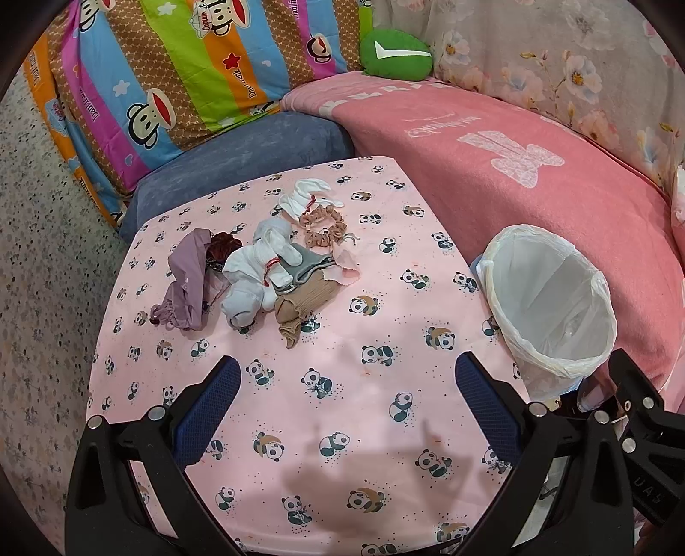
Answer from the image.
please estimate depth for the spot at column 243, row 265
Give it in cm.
33.6
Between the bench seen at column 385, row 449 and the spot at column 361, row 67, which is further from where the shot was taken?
spot at column 361, row 67
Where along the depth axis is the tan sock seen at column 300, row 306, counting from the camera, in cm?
29.8
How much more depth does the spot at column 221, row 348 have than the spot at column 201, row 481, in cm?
10.8
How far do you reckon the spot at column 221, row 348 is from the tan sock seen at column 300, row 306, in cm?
12.6
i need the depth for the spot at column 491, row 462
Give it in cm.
19.4
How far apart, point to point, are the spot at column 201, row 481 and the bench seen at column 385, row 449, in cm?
21.7
